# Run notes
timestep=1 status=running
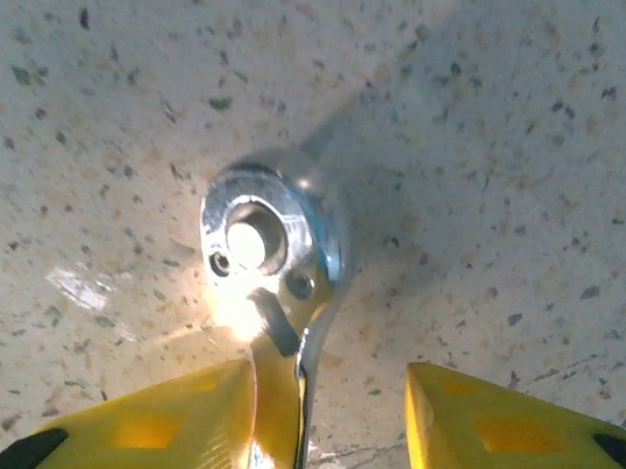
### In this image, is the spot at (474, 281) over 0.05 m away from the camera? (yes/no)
Yes.

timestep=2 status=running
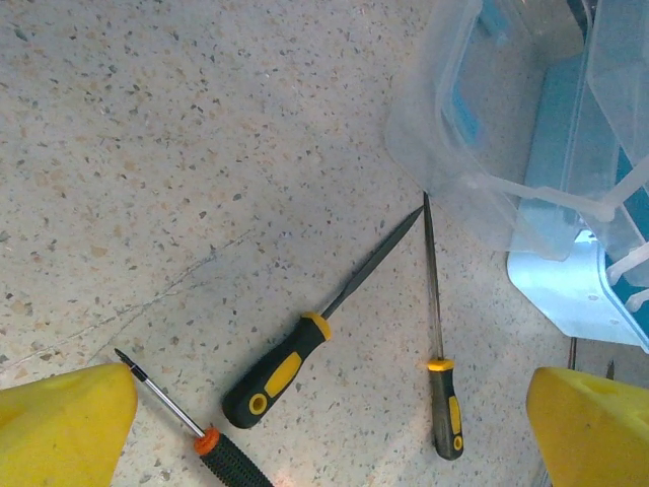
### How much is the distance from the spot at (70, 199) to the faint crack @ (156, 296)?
0.047 m.

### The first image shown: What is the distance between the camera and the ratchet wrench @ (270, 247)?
0.072 m.

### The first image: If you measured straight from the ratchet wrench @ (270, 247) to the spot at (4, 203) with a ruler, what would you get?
0.057 m.

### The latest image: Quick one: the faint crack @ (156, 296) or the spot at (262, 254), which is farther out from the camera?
The spot at (262, 254).

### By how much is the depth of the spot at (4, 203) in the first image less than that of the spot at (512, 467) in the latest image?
0.222 m.

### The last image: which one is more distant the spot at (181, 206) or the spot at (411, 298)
The spot at (411, 298).

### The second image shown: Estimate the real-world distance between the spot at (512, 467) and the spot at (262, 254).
0.279 m.

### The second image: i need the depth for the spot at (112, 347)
0.146 m.

